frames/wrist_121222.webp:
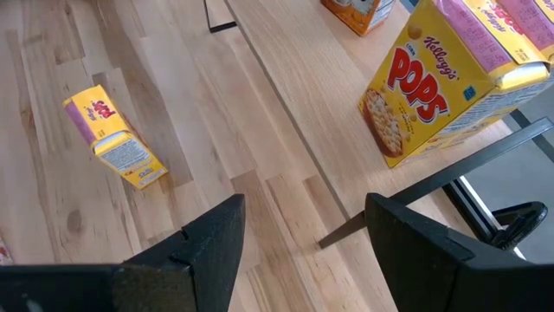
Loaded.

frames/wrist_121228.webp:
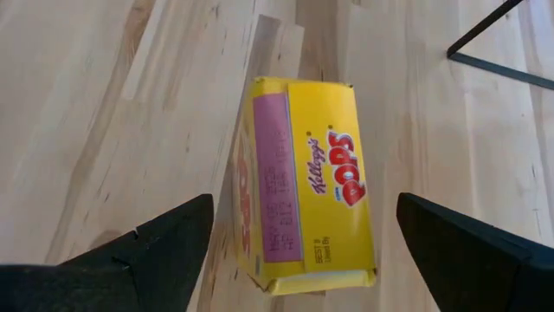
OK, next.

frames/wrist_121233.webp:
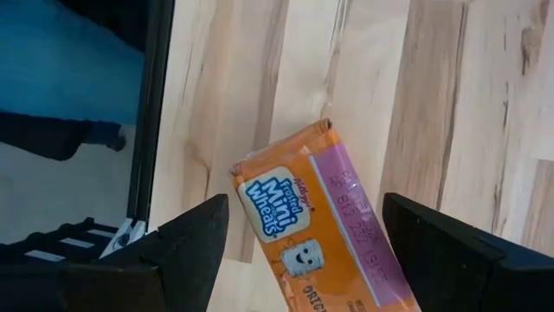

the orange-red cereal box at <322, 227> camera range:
94 millimeters
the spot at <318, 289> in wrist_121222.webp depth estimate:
345 millimeters
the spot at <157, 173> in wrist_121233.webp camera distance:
243 millimeters
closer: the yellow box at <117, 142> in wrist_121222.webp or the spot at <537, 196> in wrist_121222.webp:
The yellow box at <117, 142> in wrist_121222.webp
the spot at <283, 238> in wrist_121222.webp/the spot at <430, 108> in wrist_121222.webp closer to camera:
The spot at <430, 108> in wrist_121222.webp
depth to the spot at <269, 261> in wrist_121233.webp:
99 millimeters
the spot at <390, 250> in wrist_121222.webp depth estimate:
85 millimeters
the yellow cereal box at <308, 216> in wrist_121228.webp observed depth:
86 millimeters
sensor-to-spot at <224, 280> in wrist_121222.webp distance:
81 millimeters
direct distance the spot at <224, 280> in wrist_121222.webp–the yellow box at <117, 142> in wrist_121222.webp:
244 millimeters
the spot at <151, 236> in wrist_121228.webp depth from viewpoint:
71 millimeters
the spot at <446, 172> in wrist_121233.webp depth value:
201 millimeters
